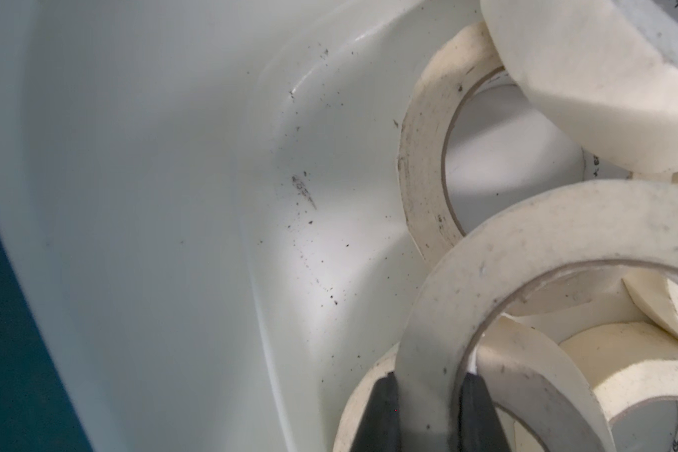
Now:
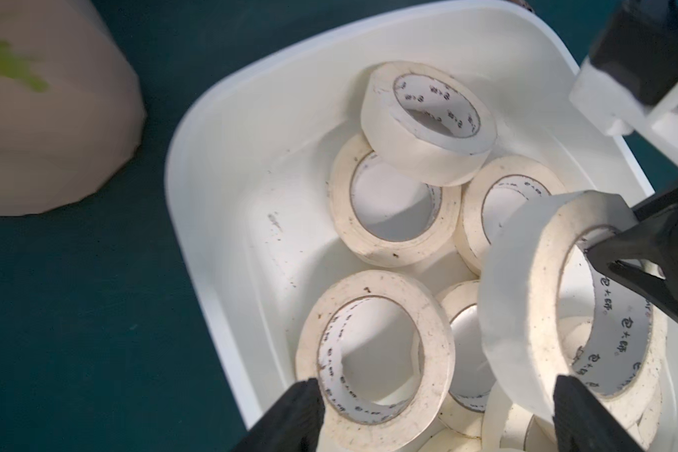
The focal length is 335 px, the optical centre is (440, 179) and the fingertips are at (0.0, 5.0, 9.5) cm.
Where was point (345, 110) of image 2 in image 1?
out of view
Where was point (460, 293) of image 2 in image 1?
[635, 376]
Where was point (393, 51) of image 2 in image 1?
out of view
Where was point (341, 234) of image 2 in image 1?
[421, 245]
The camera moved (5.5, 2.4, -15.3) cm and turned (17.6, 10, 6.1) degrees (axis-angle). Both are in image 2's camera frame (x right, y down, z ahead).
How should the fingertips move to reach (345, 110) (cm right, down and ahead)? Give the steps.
In image 1: out of view, so can't triangulate
Estimated depth ≈ 30.8 cm
Right of the camera ≈ -8.8 cm
Down from the camera ≈ -6.0 cm
From the fingertips = (right, down, depth) - fingertips = (-8.8, -6.0, 30.8) - (0.0, 5.0, 9.5) = (-8.8, -11.0, 21.3) cm
Would the fingertips close on that exact spot? no
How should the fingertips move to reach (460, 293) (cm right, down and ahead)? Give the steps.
In image 1: (635, 376)
Lens distortion: small
With the camera's turn undone = (635, 376) rotated by (-17.6, -10, -6.1) degrees = (628, 493)
Parallax in y = 493 - 293 = 200 px
Pixels from centre = 493 - 179 = 314 px
Depth = (focal length × move down - pixels from centre × move ahead) / parallax = (335 × 2.4 - 314 × (-15.3)) / 200 = (804 - (-4804.2)) / 200 = 5608.2 / 200 = 28.0 cm
Right of the camera ≈ 1.7 cm
Down from the camera ≈ 8.9 cm
From the fingertips = (right, down, depth) - fingertips = (1.7, 8.9, 28.0) - (0.0, 5.0, 9.5) = (1.7, 3.9, 18.5) cm
Would the fingertips close on that exact spot? no
